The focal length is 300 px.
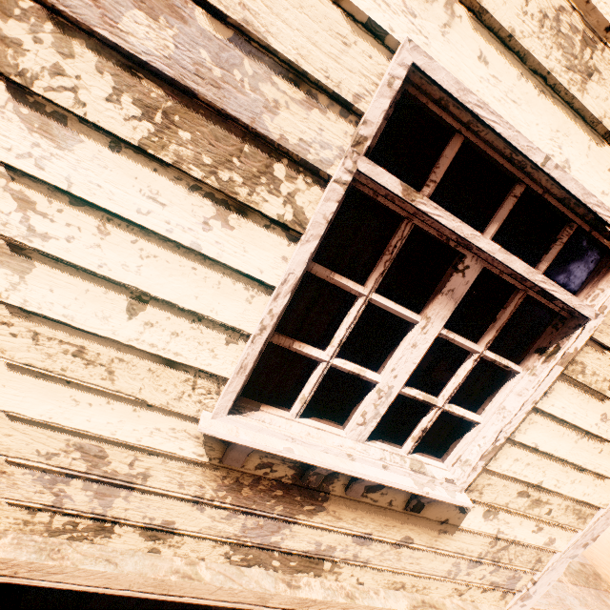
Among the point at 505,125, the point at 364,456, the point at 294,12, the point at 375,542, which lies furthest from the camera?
the point at 375,542

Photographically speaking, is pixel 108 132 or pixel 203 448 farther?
pixel 203 448

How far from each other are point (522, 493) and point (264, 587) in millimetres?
1559

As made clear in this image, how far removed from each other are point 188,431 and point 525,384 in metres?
1.62

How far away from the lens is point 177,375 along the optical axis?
3.93 ft

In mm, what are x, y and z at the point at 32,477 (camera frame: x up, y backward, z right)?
(-706, -1244, -1110)

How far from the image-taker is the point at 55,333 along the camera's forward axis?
3.51ft

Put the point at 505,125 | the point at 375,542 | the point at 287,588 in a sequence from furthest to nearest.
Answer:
the point at 375,542 > the point at 287,588 > the point at 505,125

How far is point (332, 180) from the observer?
102 centimetres

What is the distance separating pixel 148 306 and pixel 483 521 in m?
2.22

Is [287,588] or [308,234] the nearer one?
[308,234]

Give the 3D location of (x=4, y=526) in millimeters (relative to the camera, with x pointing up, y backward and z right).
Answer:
(-939, -1292, -1274)

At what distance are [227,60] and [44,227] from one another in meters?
0.75

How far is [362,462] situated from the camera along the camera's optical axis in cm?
145

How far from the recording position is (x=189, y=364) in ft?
3.85

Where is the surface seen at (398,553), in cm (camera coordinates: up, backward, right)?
(-147, -181, 56)

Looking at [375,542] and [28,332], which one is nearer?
[28,332]

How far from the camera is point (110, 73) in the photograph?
0.86 meters

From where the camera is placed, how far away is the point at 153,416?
1242mm

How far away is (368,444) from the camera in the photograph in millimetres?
1525

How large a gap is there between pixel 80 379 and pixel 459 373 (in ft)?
5.36

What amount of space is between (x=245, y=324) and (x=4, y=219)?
0.80m

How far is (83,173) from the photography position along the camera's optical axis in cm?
92
